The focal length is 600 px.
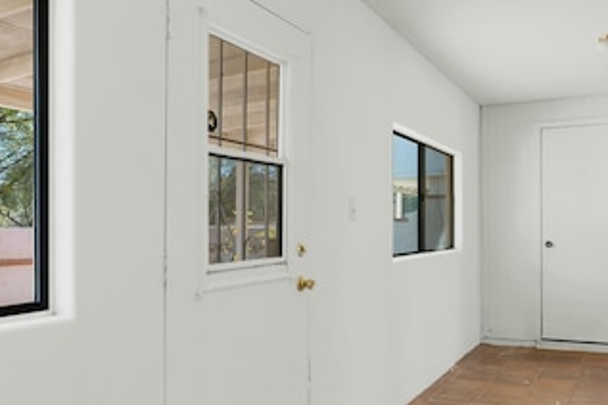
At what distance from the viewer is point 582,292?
5725mm

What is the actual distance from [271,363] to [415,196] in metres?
2.43

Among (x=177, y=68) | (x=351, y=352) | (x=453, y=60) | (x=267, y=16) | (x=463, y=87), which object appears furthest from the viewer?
(x=463, y=87)

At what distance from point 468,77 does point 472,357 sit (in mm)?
2555

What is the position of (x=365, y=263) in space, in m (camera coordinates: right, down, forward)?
(0.37, 0.36, 3.48)

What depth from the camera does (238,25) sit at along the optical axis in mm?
2422

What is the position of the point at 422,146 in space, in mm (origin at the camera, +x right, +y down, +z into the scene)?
(969, -444, 4794)

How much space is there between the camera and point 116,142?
1871 millimetres

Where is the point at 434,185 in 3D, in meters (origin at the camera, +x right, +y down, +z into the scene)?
(1.14, -0.15, 5.14)

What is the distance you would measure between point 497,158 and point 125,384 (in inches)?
201

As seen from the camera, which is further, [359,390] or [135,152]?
[359,390]

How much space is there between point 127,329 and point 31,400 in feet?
1.17

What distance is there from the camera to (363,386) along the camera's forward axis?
3406mm

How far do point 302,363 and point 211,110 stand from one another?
1247 mm

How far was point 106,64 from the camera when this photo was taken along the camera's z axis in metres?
1.85

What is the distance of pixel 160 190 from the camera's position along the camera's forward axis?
204cm

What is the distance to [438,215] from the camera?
5171mm

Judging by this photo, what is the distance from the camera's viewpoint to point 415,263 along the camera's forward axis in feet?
13.9

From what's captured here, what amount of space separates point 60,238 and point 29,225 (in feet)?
0.29

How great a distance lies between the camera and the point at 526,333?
19.6 ft

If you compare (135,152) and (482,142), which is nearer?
(135,152)

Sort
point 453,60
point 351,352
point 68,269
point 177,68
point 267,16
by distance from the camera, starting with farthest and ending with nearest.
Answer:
point 453,60 > point 351,352 > point 267,16 > point 177,68 > point 68,269

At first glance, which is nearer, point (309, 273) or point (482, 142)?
point (309, 273)
